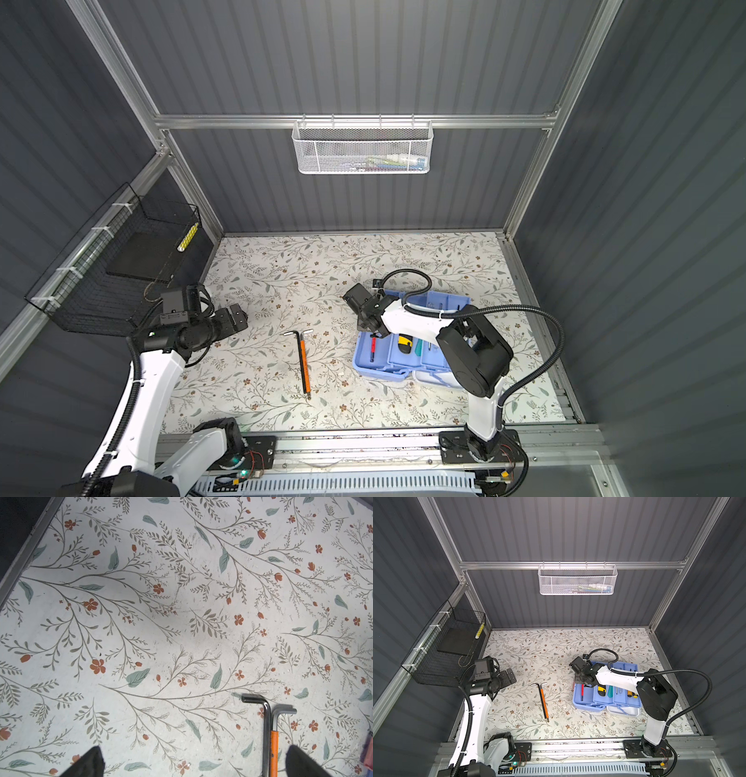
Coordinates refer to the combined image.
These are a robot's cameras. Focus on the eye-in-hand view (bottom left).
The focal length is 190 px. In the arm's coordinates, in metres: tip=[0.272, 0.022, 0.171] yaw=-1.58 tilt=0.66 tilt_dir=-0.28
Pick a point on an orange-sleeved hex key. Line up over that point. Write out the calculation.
Orange-sleeved hex key: at (272, 771)
Spot straight below the gripper: (167, 713)
Error right in the image ≈ 0.149 m
Error up in the image ≈ -0.080 m
Image right, in the arm's axes = (cos(yaw), sin(yaw)) = (cos(-1.58), sin(-1.58)) = (-0.009, -1.000)
Image up, in the arm's axes = (-sin(yaw), cos(yaw)) = (1.000, -0.009)
Move = error right * image right + error up * image up = 0.149 * (-0.009, -1.000) + (-0.080) * (1.000, -0.009) = (-0.081, -0.148) m
New position = tip + move = (0.272, 0.022) + (-0.081, -0.148) = (0.191, -0.126) m
Length of the move = sqrt((-0.081)^2 + (-0.148)^2) = 0.169 m
Already lined up (within 0.02 m)? 0.169 >= 0.02, so no
